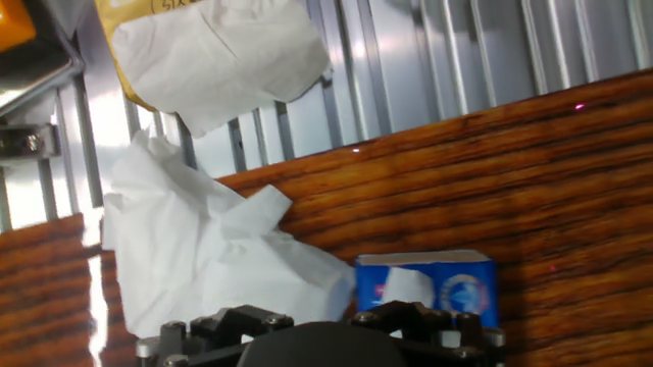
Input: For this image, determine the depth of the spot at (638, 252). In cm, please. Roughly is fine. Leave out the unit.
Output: 35
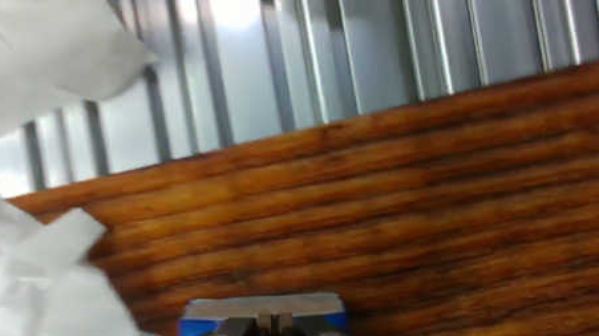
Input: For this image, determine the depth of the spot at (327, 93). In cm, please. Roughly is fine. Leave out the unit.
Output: 37
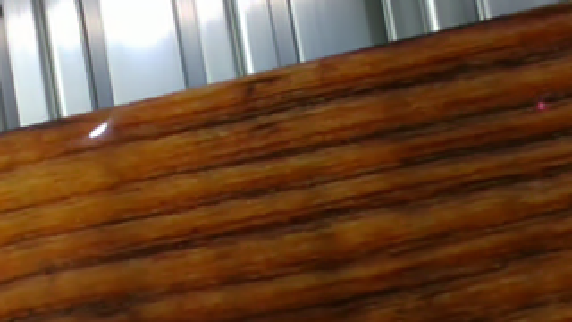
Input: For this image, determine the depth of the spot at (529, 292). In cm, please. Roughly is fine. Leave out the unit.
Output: 33
